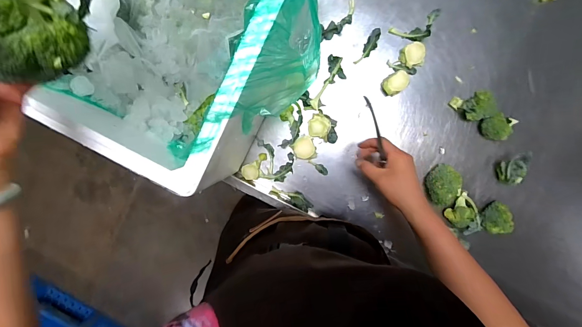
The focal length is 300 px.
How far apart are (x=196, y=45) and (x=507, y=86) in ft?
2.07

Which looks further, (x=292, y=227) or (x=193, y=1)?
(x=193, y=1)

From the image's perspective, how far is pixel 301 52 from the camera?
1.602ft

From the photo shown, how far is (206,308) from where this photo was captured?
27.2 cm

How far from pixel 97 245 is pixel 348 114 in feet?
5.15

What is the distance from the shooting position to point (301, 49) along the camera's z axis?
19.14 inches

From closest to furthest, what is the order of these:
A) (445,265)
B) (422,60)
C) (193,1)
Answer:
(445,265)
(193,1)
(422,60)

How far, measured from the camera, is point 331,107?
0.67 m

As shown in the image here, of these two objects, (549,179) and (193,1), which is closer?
(193,1)

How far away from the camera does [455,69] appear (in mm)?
613

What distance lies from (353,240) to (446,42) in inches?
17.94

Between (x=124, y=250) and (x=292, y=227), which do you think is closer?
(x=292, y=227)

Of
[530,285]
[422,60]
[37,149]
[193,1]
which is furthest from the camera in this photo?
[37,149]

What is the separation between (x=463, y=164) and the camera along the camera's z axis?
0.64 m

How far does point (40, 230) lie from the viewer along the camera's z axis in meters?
1.51

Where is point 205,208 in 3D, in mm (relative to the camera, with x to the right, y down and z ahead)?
(-435, 229, 1505)

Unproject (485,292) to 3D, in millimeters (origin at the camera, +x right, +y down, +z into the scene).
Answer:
(267, 177, 406)

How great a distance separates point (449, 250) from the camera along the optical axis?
0.42 metres

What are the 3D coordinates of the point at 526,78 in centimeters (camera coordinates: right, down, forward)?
(49.0, -17.7, 61.4)

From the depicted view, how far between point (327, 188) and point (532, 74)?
487 millimetres

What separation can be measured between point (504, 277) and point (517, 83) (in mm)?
439

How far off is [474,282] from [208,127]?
430mm

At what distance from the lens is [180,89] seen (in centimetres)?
54.2
